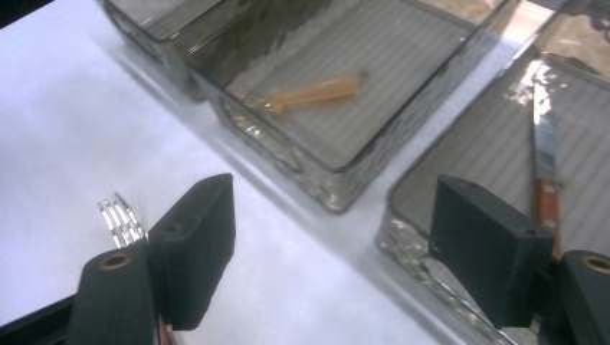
I'd like the distance from the camera to the knife near (x=547, y=164). Reply in plain English.
=> It's 24.5cm away.
distance from point (x=281, y=35) to the knife near (x=547, y=164)? Reply in plain English.
=> I'd say 25.1cm.
How far away from the viewer does point (x=281, y=35) sit? Reply in plain English.
=> It's about 29.3cm away.
Check which of point (x=65, y=53) and point (x=451, y=89) is farther from the camera. Reply in plain English.
=> Point (x=65, y=53), by depth.
distance camera point (x=135, y=315)
Reply in plain English.
=> I'd say 5.0cm.
In this picture, how far from the camera is point (x=25, y=239)? Reply in plain English.
=> Depth: 25.7cm.
